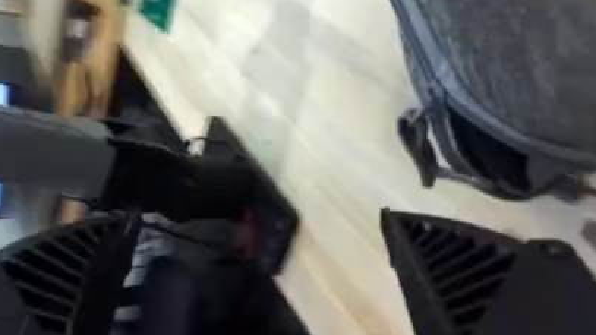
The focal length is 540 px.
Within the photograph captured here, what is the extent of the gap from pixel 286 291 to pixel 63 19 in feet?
6.83

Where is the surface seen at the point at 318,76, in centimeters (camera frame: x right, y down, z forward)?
(1.6, -7.6, 44.9)

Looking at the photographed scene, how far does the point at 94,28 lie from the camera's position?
5.410 feet

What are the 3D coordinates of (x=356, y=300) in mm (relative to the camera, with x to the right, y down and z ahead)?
(43, 99, 401)

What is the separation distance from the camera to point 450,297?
0.446 ft

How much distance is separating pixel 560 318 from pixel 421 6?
0.495ft

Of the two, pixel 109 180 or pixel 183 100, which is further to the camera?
pixel 183 100

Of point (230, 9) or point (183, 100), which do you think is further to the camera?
point (183, 100)

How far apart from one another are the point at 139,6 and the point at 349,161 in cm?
57.6

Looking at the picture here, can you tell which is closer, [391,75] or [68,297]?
[68,297]

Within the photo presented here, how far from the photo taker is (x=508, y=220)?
30.3cm

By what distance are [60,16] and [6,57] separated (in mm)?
857

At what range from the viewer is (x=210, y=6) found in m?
0.63

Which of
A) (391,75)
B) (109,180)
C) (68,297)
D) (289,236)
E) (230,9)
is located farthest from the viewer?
(230,9)

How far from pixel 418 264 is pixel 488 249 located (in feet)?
0.06

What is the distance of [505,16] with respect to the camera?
231 millimetres

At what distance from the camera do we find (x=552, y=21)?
0.23 meters

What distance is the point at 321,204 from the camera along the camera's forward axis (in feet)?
1.44

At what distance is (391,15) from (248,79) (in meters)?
0.21

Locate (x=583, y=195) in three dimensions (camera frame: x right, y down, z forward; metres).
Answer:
(0.137, 0.014, 0.271)

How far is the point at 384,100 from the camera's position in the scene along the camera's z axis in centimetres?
38.4

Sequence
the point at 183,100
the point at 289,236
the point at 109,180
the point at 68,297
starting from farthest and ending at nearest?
1. the point at 183,100
2. the point at 289,236
3. the point at 109,180
4. the point at 68,297

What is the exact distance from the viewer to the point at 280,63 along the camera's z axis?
1.639 feet
